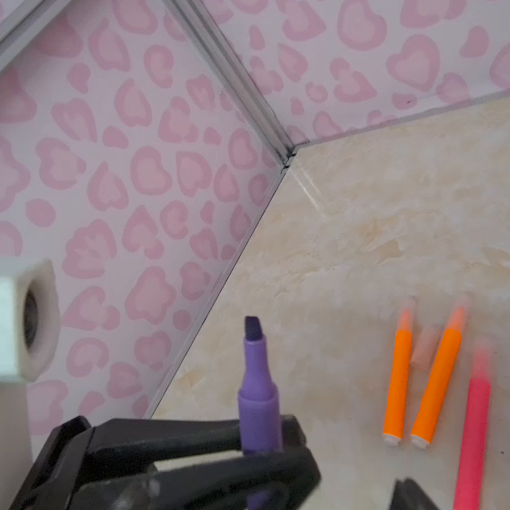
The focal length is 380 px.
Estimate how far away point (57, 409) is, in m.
0.55
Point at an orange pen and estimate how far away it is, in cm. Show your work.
Position in the image: (424, 427)
Edge pixels: (418, 446), (466, 292)
Span in the image = √((466 - 418)² + (446 - 292)²) = 161 px
Actual span ≈ 14.1 cm
Depth = focal length × actual span / span in the image = 380 × 14.1 / 161 = 33.3 cm
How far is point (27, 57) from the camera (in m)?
0.49
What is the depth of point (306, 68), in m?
0.62
